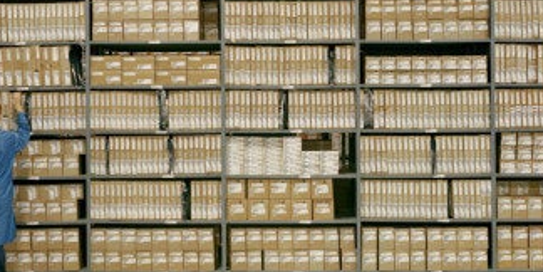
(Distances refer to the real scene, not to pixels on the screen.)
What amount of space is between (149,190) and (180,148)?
384 mm

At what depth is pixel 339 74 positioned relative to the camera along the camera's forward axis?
21.0 ft

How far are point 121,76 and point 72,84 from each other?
362 mm

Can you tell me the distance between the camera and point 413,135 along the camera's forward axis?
6.59 m

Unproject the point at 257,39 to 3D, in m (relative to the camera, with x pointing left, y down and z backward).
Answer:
(0.10, -0.70, -6.39)

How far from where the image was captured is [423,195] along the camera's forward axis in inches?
252

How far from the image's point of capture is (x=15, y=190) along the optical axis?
6372 millimetres

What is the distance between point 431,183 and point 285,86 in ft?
4.19

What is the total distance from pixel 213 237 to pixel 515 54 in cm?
259

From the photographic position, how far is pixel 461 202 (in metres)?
6.43

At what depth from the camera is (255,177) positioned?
6.41 meters

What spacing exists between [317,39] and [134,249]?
2036 mm

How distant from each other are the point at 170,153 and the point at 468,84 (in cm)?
223

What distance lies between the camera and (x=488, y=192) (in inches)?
253

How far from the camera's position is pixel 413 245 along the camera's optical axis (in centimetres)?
642

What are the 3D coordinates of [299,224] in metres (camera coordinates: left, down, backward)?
(-0.20, 0.65, -6.50)

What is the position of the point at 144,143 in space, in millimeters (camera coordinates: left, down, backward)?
(928, 55, -6385)

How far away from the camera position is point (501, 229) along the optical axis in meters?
6.46
